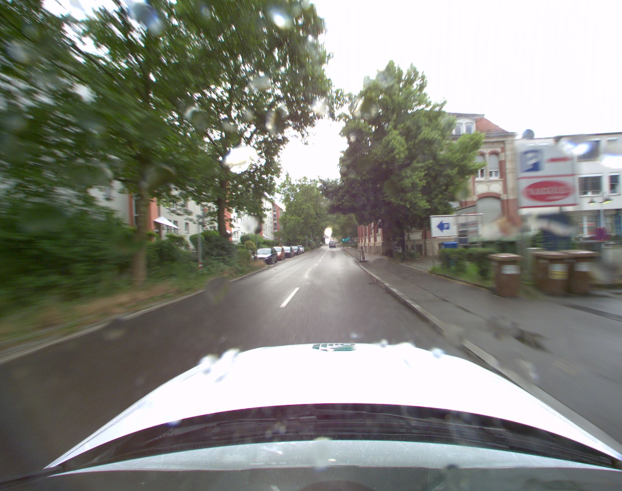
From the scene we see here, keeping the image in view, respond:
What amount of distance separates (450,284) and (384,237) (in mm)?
14770

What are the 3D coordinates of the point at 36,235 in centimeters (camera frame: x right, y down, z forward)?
(-579, -21, 602)

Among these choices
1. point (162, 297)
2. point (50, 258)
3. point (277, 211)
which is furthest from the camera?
point (277, 211)

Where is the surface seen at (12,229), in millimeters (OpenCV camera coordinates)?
(-6127, -319, 5900)

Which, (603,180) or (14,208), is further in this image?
(603,180)

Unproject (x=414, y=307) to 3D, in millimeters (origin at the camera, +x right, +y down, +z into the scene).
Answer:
(2495, 1475, 6102)

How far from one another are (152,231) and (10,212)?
1939cm

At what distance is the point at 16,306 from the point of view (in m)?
6.43

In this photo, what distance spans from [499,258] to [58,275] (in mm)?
10681

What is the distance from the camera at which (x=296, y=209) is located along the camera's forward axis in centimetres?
5573

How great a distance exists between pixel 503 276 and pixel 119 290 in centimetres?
1088

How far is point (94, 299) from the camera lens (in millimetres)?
7163

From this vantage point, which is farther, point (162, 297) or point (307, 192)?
point (307, 192)

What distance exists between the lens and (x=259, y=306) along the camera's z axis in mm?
6975

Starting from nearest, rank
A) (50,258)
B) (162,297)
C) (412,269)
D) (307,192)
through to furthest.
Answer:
(50,258), (162,297), (412,269), (307,192)

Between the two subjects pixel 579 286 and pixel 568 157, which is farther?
pixel 568 157

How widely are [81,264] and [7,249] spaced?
1367 mm

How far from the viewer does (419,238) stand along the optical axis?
22.7 m

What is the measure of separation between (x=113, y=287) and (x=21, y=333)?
3.59 meters

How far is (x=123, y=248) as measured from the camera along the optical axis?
807 cm

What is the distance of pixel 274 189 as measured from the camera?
66.3 feet

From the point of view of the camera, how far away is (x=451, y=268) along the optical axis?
969 cm

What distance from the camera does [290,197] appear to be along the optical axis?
57.1m
